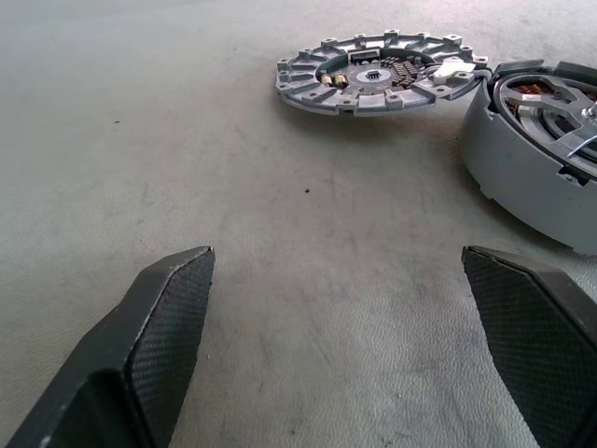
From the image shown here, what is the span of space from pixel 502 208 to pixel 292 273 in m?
0.069

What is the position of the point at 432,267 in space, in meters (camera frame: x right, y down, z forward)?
(0.034, 0.010, 0.093)

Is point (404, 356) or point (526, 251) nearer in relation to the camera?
point (404, 356)

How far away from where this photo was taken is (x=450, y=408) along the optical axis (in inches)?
2.69

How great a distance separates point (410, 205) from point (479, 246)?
0.073ft

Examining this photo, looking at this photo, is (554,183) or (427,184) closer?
(554,183)

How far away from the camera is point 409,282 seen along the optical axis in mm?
90

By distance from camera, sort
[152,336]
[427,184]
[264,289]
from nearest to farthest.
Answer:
[152,336] → [264,289] → [427,184]

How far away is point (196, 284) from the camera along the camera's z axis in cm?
8.1

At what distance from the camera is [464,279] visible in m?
0.090

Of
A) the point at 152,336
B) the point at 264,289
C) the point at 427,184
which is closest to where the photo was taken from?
the point at 152,336

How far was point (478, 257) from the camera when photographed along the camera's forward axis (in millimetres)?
88

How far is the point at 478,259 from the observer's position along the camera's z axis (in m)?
0.089

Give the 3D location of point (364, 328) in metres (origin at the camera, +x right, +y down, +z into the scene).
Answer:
(0.015, 0.022, 0.081)

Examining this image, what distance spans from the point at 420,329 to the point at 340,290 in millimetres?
20

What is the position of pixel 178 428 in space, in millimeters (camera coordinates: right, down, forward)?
(-20, 33, 60)

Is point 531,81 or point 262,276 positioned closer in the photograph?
point 262,276

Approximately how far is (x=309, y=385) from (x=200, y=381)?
0.021 metres

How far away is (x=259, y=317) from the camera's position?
0.258 feet

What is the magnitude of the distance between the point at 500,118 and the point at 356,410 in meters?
0.084

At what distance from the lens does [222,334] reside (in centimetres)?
7.2

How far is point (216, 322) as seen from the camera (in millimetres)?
74

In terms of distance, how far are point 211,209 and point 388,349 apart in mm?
59
